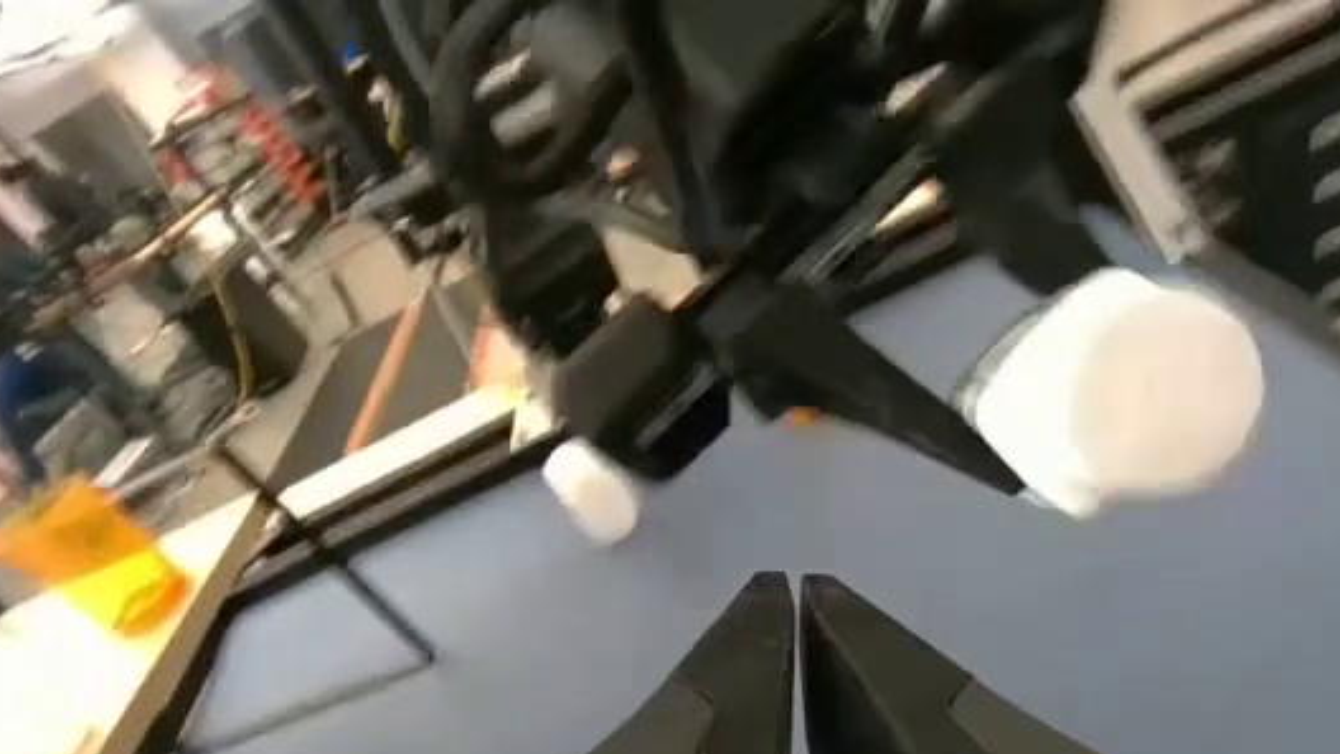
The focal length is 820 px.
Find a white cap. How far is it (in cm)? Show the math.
Position in the image: (592, 483)
Endpoints: (553, 451), (632, 530)
Apparent span = √((632 − 553)² + (530 − 451)²) = 112 px
Actual span ≈ 6.9 cm
Depth = focal length × actual span ÷ apparent span = 820 × 6.9 ÷ 112 = 50.5 cm
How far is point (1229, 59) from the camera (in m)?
0.540
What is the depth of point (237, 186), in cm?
389.6
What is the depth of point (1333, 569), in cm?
29.8
